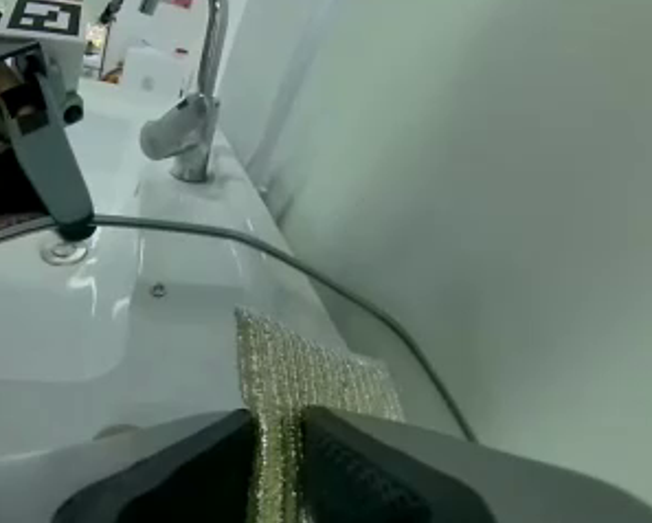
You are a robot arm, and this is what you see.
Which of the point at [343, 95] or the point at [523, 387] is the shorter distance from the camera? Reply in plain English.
Pretty sure it's the point at [523, 387].
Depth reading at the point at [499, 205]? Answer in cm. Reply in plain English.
Approximately 26.2 cm.
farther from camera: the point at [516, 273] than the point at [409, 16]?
No.
